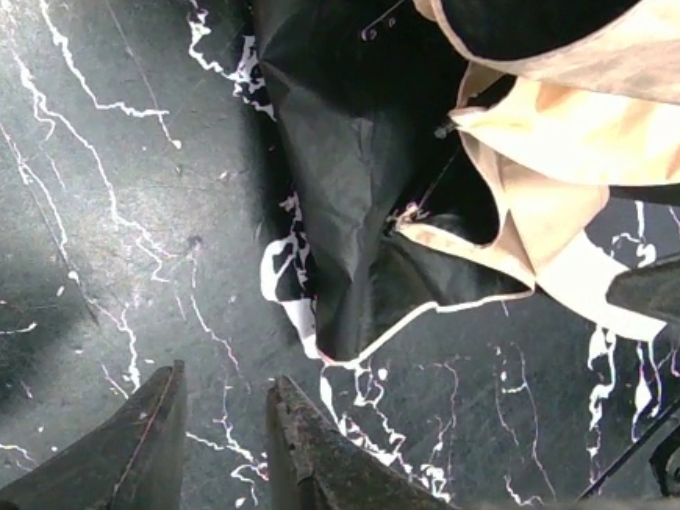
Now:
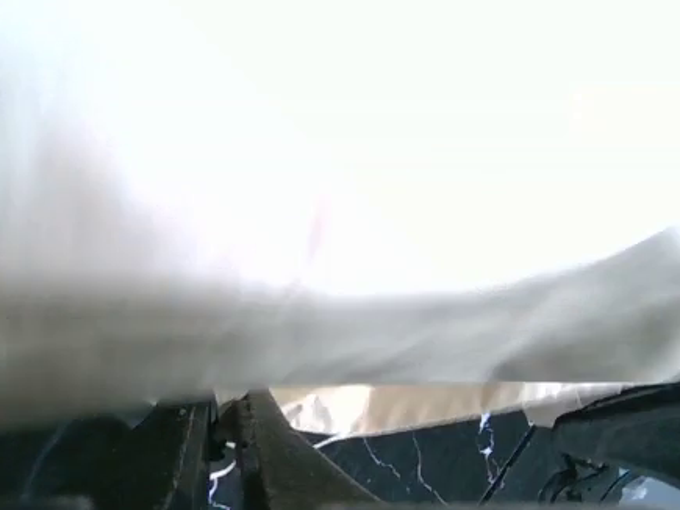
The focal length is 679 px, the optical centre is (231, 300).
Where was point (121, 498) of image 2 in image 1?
on the gripper
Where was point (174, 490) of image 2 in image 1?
on the gripper
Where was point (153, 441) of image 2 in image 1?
on the gripper
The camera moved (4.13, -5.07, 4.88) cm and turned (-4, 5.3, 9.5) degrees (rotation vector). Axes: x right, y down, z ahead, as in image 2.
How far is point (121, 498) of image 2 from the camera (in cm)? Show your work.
In image 1: it moves with the camera, so can't triangulate
Depth ≈ 8.0 cm
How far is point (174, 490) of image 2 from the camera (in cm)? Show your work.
In image 1: it moves with the camera, so can't triangulate
Depth ≈ 8.3 cm
